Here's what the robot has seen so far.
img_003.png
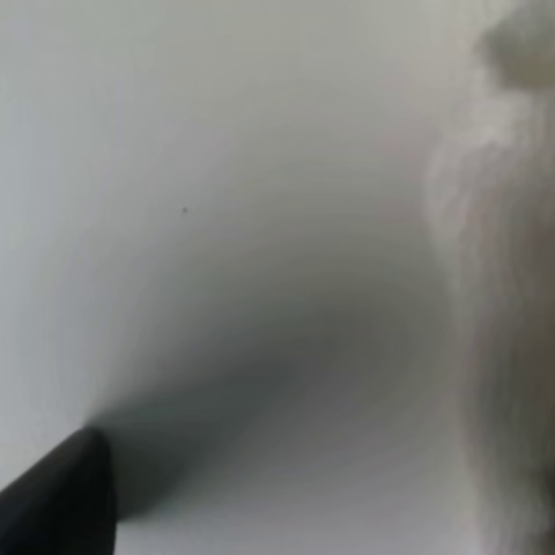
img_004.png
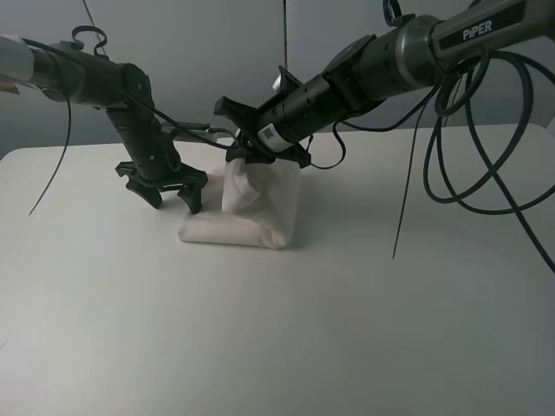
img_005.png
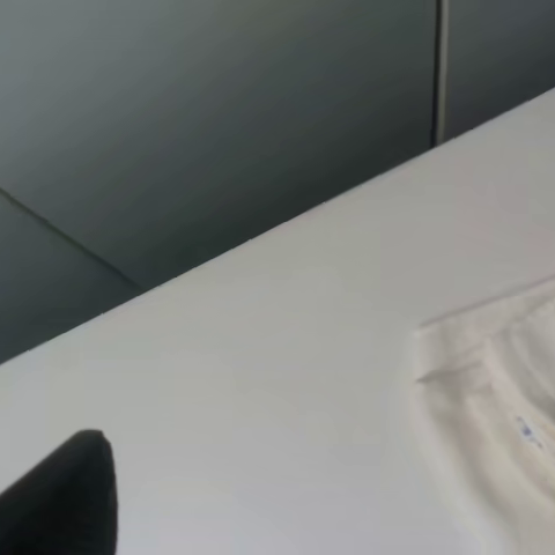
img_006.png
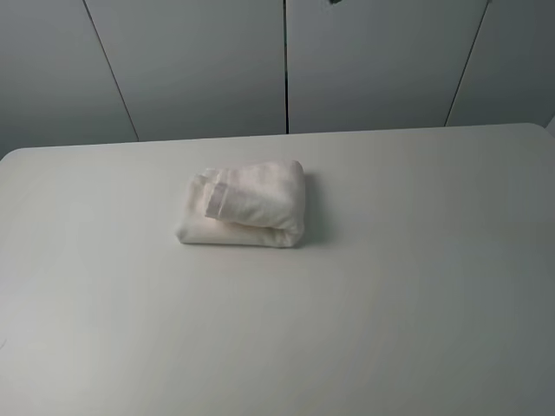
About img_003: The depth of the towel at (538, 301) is 112 millimetres.
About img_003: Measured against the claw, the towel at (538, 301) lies right.
